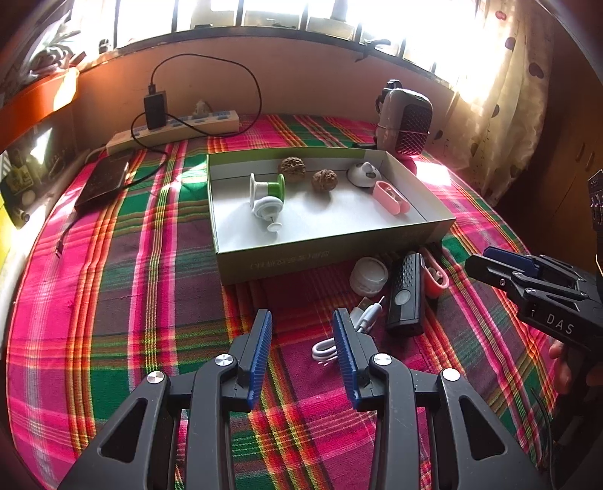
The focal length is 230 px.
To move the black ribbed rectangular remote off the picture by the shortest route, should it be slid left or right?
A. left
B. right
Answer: B. right
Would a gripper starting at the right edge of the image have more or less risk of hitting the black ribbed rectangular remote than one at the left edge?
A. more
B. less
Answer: A. more
